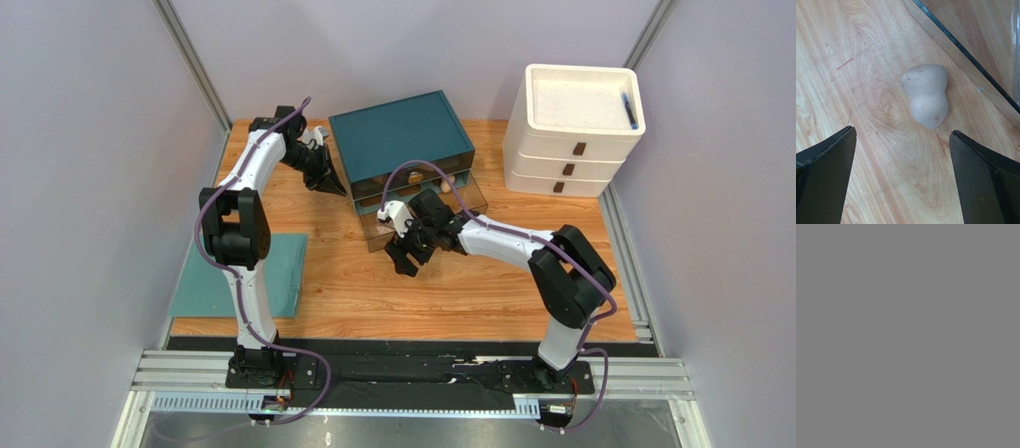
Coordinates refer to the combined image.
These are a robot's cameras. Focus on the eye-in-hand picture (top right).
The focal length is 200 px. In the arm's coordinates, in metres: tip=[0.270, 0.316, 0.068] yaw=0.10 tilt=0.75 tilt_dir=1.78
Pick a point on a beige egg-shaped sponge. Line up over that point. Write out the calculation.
Beige egg-shaped sponge: at (926, 95)
Going straight down, the gripper lands at: (908, 122)
Offset right in the image ≈ 0.018 m
Offset up in the image ≈ 0.027 m
Image right, in the arm's axes = (cos(yaw), sin(yaw)) = (cos(0.10), sin(0.10)) = (0.995, 0.100)
Image up, in the arm's axes = (-sin(yaw), cos(yaw)) = (-0.100, 0.995)
Move = offset right * image right + offset up * image up = 0.018 * (0.995, 0.100) + 0.027 * (-0.100, 0.995) = (0.015, 0.029) m
New position = tip + move = (0.270, 0.316) + (0.015, 0.029) = (0.285, 0.345) m
Distance to move = sqrt(0.015^2 + 0.029^2) = 0.033 m
Lined up already (within 0.02 m)? 0.033 >= 0.02, so no
